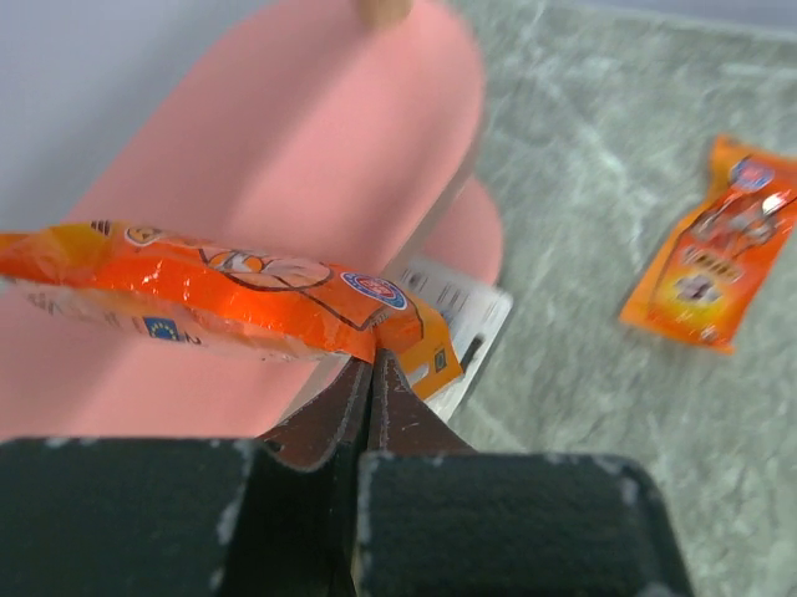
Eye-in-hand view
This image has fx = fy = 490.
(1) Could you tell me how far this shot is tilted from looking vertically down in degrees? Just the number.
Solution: 24
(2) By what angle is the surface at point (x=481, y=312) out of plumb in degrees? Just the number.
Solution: 86
